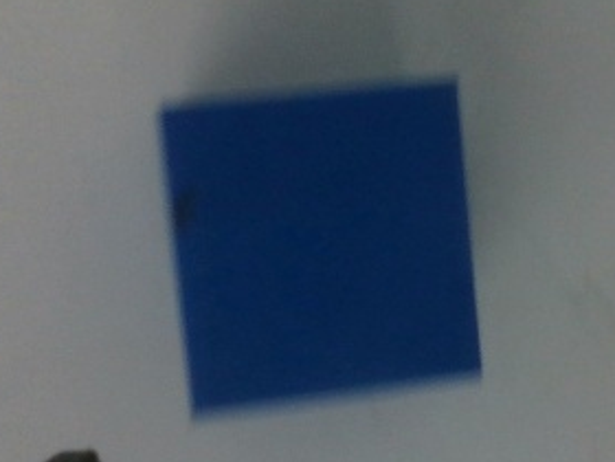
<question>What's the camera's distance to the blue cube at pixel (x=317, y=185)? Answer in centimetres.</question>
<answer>Around 16.3cm.</answer>
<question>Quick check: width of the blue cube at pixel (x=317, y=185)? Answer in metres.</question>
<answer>Around 0.049m, I'd say.</answer>
